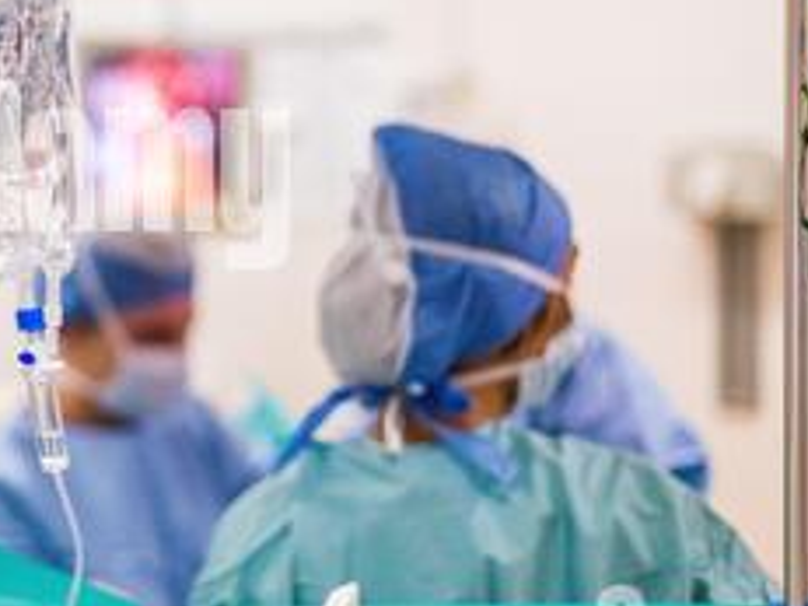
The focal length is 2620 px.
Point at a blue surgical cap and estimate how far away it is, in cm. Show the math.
Position in the image: (473, 222)
Opposite edges: (459, 141), (480, 355)
Span in pixels = sqrt((480 - 459)^2 + (355 - 141)^2) = 215 px
True span ≈ 18.9 cm
Distance = focal length * true span / span in pixels = 2620 * 18.9 / 215 = 230.3 cm
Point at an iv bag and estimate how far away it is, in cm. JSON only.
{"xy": [22, 113], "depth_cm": 198.8}
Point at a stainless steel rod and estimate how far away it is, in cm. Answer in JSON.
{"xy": [792, 232], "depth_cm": 199.2}
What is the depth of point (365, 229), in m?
2.392
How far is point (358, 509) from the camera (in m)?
2.324
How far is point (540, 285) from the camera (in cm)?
230.2
